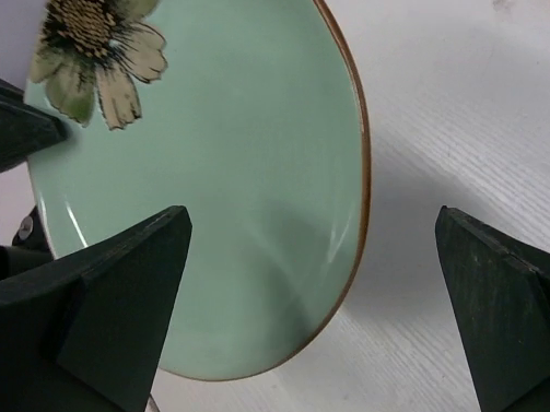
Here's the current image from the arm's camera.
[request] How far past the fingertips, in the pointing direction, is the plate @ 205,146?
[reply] About 4.1 centimeters.
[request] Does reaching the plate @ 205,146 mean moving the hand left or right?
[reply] Left.
